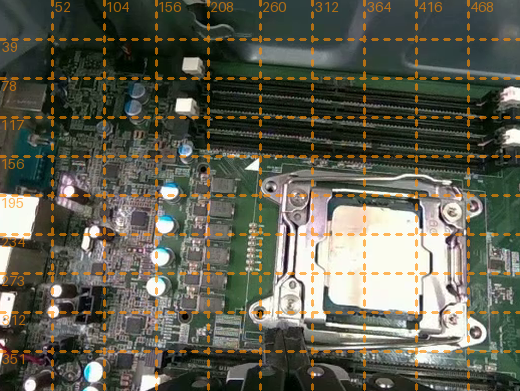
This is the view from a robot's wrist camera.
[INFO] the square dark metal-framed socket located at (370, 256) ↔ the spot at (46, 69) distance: 17.8 cm.
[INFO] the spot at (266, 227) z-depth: 18.3 cm.
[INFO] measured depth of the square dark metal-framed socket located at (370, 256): 17.3 cm.
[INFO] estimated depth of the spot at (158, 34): 18.5 cm.
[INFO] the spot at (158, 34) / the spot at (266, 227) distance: 10.3 cm.
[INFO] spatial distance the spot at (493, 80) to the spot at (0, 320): 24.8 cm.
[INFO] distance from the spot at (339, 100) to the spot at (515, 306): 12.4 cm.
